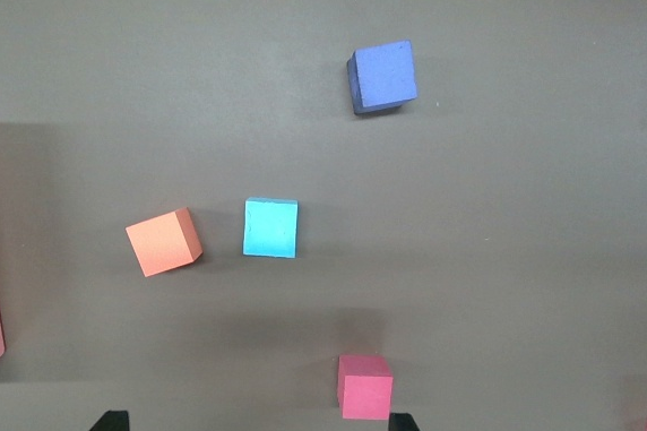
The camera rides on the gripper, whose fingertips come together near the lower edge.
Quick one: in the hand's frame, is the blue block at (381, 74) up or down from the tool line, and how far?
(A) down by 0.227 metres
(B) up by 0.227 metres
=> B
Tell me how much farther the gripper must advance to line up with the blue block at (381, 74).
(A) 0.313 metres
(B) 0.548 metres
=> A
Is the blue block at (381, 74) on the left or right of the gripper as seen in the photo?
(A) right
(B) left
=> A
